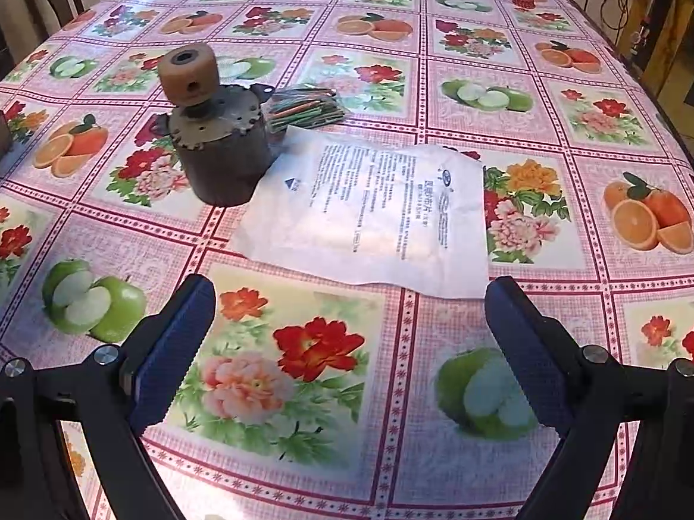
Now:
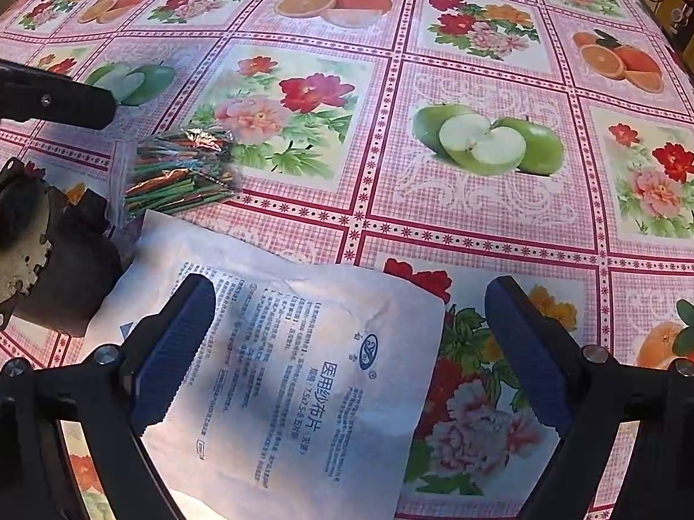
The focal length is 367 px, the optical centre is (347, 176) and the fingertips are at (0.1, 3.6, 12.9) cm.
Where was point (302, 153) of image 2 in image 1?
[380, 101]
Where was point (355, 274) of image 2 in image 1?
[430, 147]
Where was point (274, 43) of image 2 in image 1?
[342, 48]
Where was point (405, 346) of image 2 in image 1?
[465, 178]
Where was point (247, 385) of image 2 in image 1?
[383, 195]
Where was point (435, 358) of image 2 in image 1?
[482, 188]
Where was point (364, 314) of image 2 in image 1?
[440, 161]
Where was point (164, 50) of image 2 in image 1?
[259, 50]
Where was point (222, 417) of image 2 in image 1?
[370, 215]
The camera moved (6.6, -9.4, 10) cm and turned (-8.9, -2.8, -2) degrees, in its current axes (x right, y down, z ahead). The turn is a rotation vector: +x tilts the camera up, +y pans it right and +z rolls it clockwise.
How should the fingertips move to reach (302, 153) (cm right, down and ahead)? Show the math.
Same point in image 1: (380, 101)
Lens distortion: small
With the camera's turn undone = (380, 101) rotated by (8.9, 2.8, 2) degrees = (404, 40)
Parallax in y = 40 - 153 = -113 px
Pixels from centre = 40 - 176 = -136 px
Depth = (focal length * move down - pixels from centre * move ahead) / parallax = (367 * (-9.4) - (-136) * 10) / (-113) = (-3449.8 - (-1360)) / (-113) = -2089.8 / (-113) = 18.5 cm
Right of the camera = (x - centre x) * depth / focal length = (302 - 347) * 18.5 / 367 = -2.3 cm
Down from the camera = (y - centre y) * depth / focal length = (153 - 176) * 18.5 / 367 = -1.2 cm
Offset = (right, down, depth) - fingertips = (-2.3, -1.2, 18.5) - (0.1, 3.6, 12.9) = (-2.4, -4.8, 5.6) cm
Would closing now pinch that exact spot? no
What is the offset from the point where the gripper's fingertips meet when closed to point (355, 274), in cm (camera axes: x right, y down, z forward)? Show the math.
Same point in image 1: (430, 147)
Lens distortion: small
With the camera's turn undone = (430, 147) rotated by (8.9, 2.8, 2) degrees = (453, 91)
Parallax in y = 91 - 274 = -183 px
Pixels from centre = 91 - 176 = -85 px
Depth = (focal length * move down - pixels from centre * move ahead) / parallax = (367 * (-9.4) - (-85) * 10) / (-183) = (-3449.8 - (-850)) / (-183) = -2599.8 / (-183) = 14.2 cm
Right of the camera = (x - centre x) * depth / focal length = (355 - 347) * 14.2 / 367 = 0.3 cm
Down from the camera = (y - centre y) * depth / focal length = (274 - 176) * 14.2 / 367 = 3.8 cm
Offset = (right, down, depth) - fingertips = (0.3, 3.8, 14.2) - (0.1, 3.6, 12.9) = (0.2, 0.2, 1.3) cm
Would closing now pinch that exact spot? maybe
